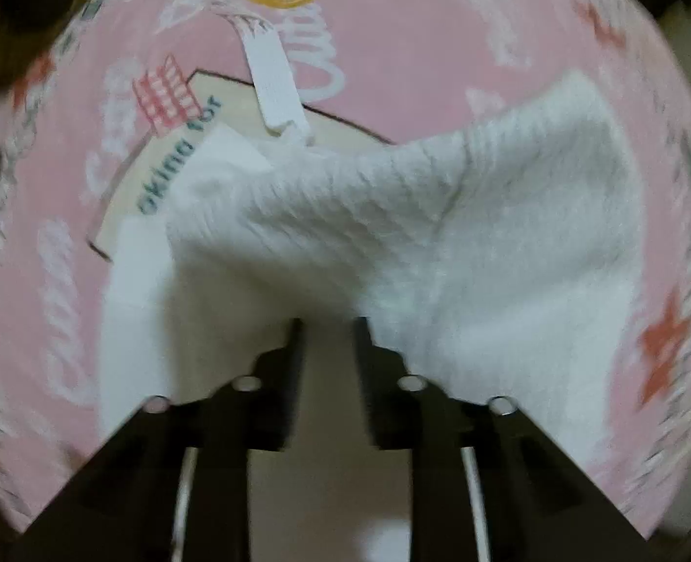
Q: Between the point at <292, 135> and the point at <203, 56>, how far is it? Give it in mm. Return JSON.
A: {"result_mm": 120}
Q: From where this photo was taken, how far away is the point at <395, 0>? Give it in mm. Return JSON.
A: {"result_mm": 194}
Q: distance from camera to the point at <203, 56>? Give it in mm. Return JSON.
A: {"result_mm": 173}
Q: Which of these is closer to the viewer: the point at <428, 438> or the point at <170, 63>? Return JSON.
A: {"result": "point at <428, 438>"}
Q: how about the point at <333, 63>, is it farther than 300 millimetres from the camera
Return JSON.
A: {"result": false}
